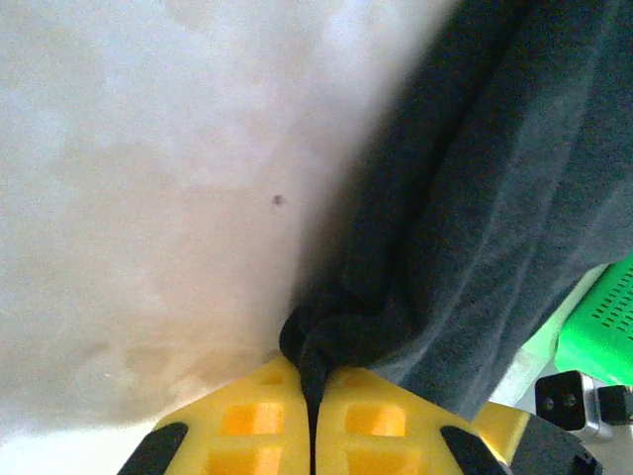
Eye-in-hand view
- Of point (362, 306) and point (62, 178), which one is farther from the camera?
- point (362, 306)
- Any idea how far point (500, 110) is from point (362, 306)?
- 2.2 inches
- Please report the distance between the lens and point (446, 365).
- 5.6 inches
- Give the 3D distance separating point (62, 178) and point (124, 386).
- 1.7 inches
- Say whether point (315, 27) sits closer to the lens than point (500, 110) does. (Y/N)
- Y
